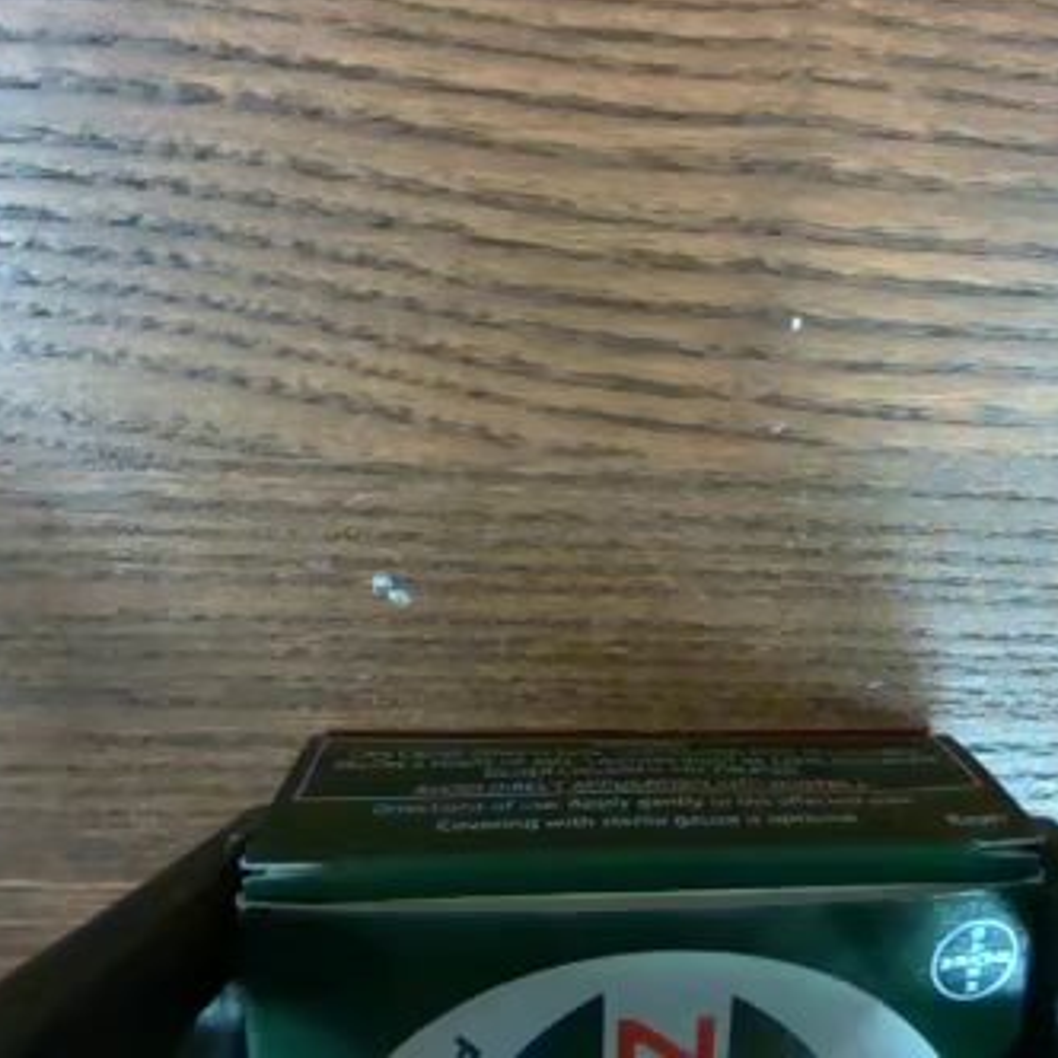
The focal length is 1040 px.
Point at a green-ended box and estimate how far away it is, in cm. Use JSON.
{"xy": [540, 897], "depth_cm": 7.6}
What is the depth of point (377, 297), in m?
0.09
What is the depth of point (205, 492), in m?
0.09
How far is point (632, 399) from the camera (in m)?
0.10
